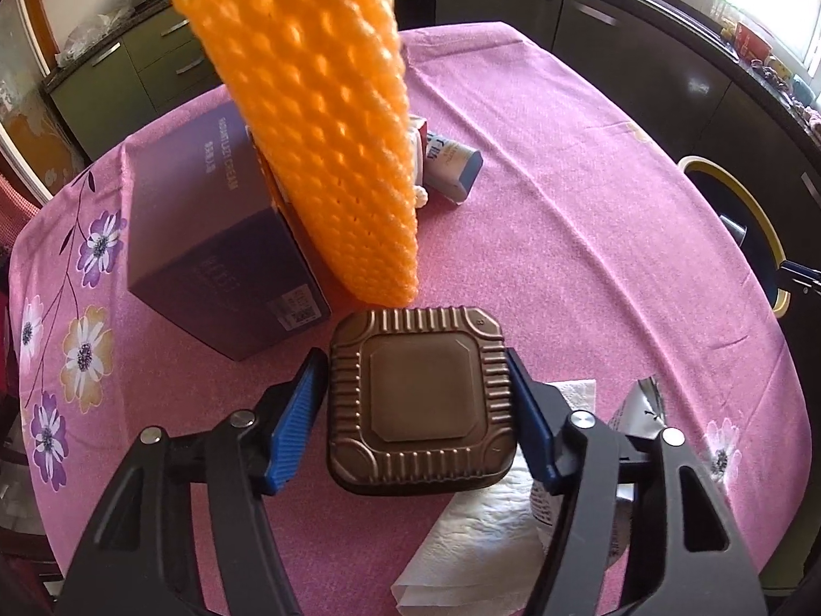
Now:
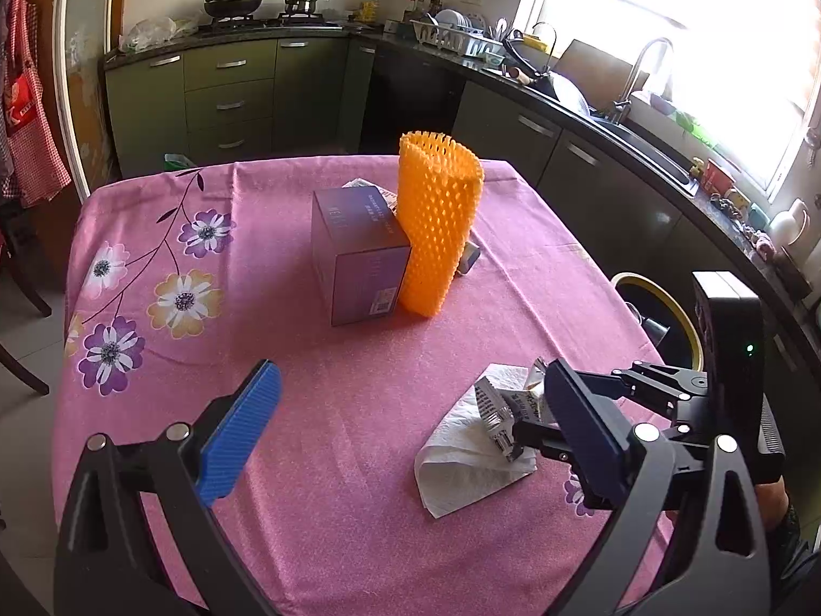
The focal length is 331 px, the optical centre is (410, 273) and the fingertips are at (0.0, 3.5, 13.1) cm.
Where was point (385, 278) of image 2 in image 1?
[258, 282]
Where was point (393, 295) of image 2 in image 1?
[308, 296]
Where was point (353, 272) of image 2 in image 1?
[183, 297]
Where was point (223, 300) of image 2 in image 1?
[114, 346]
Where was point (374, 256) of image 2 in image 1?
[203, 258]
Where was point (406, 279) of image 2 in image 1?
[319, 257]
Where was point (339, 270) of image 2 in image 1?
[153, 303]
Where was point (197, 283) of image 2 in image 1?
[93, 326]
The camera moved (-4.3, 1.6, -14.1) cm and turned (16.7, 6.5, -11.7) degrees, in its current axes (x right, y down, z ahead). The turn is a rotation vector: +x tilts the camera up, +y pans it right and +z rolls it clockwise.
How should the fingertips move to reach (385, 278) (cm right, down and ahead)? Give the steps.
In image 1: (258, 282)
Lens distortion: small
Corrected for the turn = (258, 282) rotated by (-16.7, -6.5, 11.7) degrees = (194, 346)
Disparity in x = 194 − 385 = -191 px
Pixels from centre = 194 − 410 = -216 px
Depth = (focal length × move right − pixels from centre × move ahead) / disparity = (331 × (-4.3) − (-216) × (-14.1)) / (-191) = (-1423.3 − 3045.6) / (-191) = -4468.9 / (-191) = 23.4 cm
Right of the camera = (x − centre x) × depth / focal length = (385 − 410) × 23.4 / 331 = -1.8 cm
Down from the camera = (y − centre y) × depth / focal length = (278 − 273) × 23.4 / 331 = 0.4 cm
Offset = (right, down, depth) − fingertips = (-1.8, 0.4, 23.4) − (0.0, 3.5, 13.1) = (-1.8, -3.1, 10.3) cm
Would the fingertips close on that exact spot? no
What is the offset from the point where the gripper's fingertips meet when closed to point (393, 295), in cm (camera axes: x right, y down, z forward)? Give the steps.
In image 1: (308, 296)
Lens distortion: small
Corrected for the turn = (308, 296) rotated by (-16.7, -6.5, 11.7) degrees = (245, 372)
Disparity in x = 245 − 393 = -148 px
Pixels from centre = 245 − 410 = -165 px
Depth = (focal length × move right − pixels from centre × move ahead) / disparity = (331 × (-4.3) − (-165) × (-14.1)) / (-148) = (-1423.3 − 2326.5) / (-148) = -3749.8 / (-148) = 25.3 cm
Right of the camera = (x − centre x) × depth / focal length = (393 − 410) × 25.3 / 331 = -1.3 cm
Down from the camera = (y − centre y) × depth / focal length = (295 − 273) × 25.3 / 331 = 1.7 cm
Offset = (right, down, depth) − fingertips = (-1.3, 1.7, 25.3) − (0.0, 3.5, 13.1) = (-1.3, -1.8, 12.2) cm
Would the fingertips close on that exact spot? no
